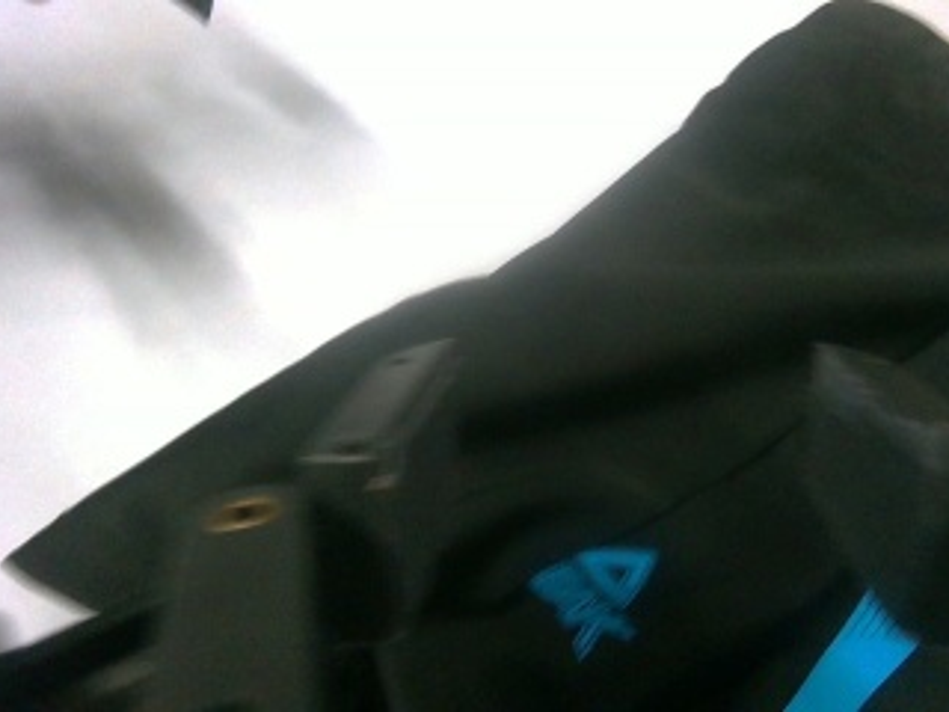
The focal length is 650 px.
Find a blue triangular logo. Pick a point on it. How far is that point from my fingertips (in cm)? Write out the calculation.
Where the fingertips would meet: pixel (616, 393), depth ≈ 11.2 cm
Blue triangular logo: pixel (600, 582), depth ≈ 16.6 cm
Forward = object depth - fingertip depth = 16.6 - 11.2 = 5.4 cm
Right of the fingertips ≈ 0.0 cm
Down from the fingertips ≈ 5.2 cm
Straight-line distance = √(forward² + right² + down²) = √(5.4² + 0.0² + 5.2²) = 7.5 cm
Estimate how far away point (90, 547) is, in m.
0.173
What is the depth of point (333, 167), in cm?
26.2
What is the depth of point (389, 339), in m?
0.196
